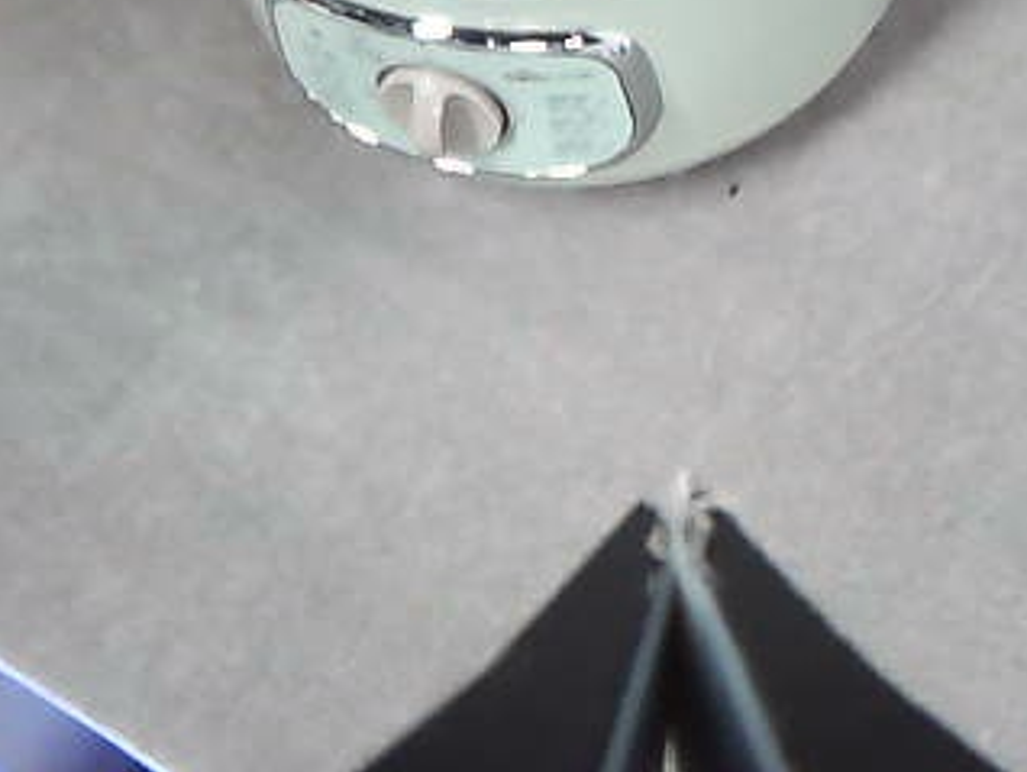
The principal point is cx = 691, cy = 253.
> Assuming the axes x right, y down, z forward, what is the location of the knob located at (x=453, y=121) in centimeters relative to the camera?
(-7.1, -4.0, 43.5)
